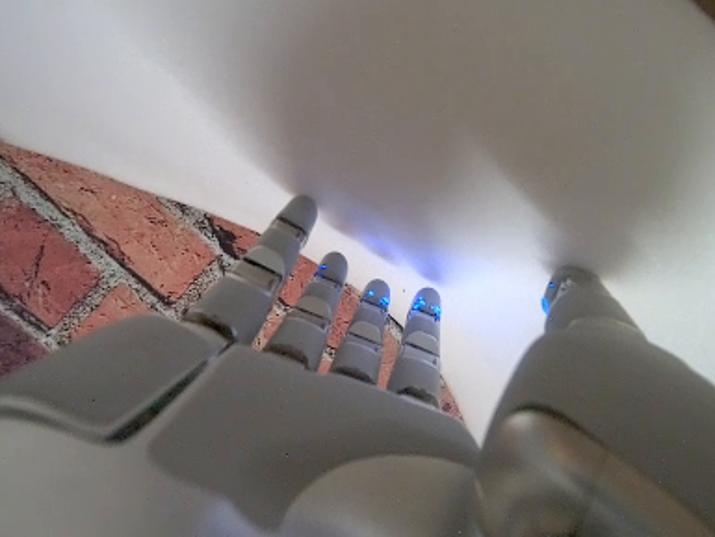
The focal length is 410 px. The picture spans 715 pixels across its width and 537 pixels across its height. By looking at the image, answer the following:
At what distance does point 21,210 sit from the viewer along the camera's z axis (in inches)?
13.64

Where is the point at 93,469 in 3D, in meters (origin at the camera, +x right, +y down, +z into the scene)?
(-0.032, 0.023, 0.053)

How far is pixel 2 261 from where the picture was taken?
0.342 metres

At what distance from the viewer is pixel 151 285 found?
1.224 feet

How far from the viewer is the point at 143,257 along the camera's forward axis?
0.372 metres

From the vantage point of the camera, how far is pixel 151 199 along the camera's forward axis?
1.227 ft

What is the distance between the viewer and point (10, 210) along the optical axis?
0.345m

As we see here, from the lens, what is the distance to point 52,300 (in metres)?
0.351

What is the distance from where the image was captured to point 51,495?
0.165ft

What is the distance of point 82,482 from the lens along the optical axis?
0.052 meters
